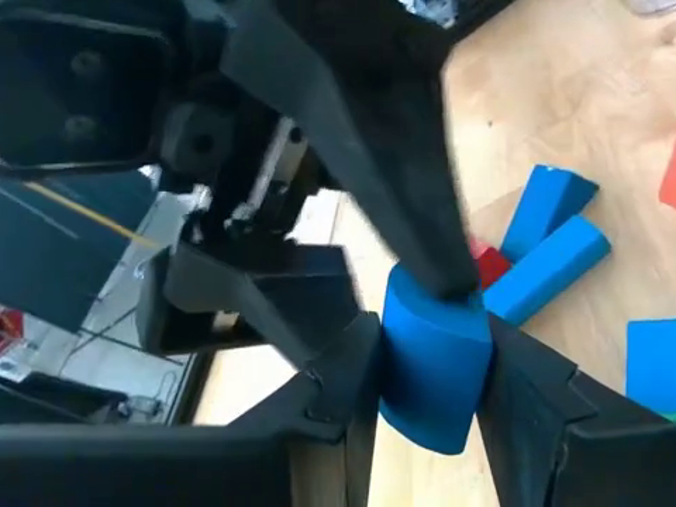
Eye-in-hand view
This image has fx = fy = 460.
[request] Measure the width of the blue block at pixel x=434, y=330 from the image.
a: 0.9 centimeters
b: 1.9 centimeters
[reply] b: 1.9 centimeters
